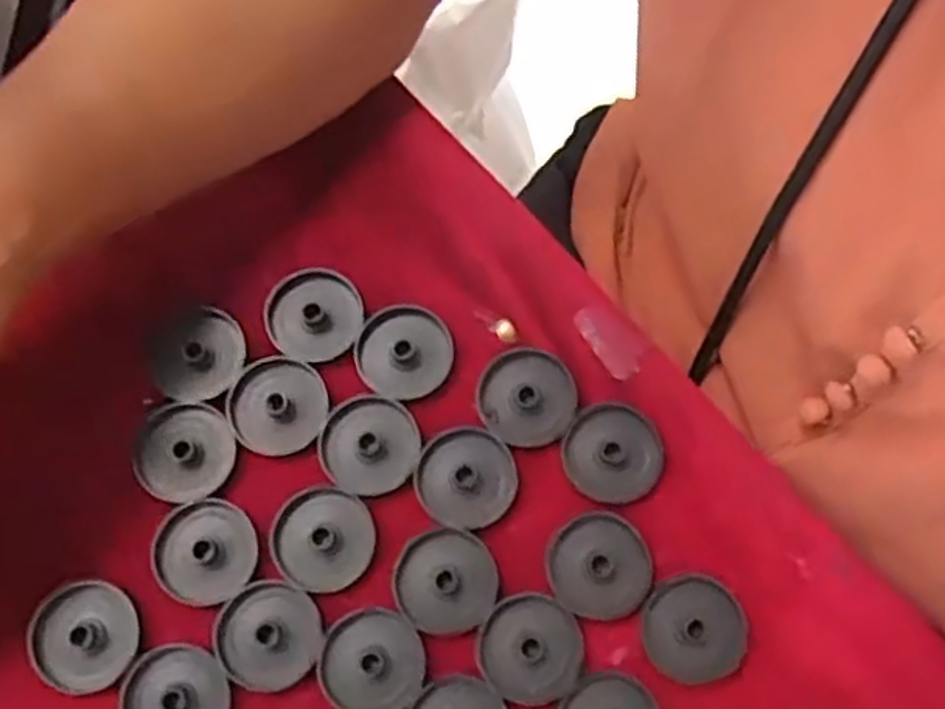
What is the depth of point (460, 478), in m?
0.308
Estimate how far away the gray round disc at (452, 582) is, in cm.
29.9
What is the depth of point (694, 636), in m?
0.297
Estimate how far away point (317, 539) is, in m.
0.301
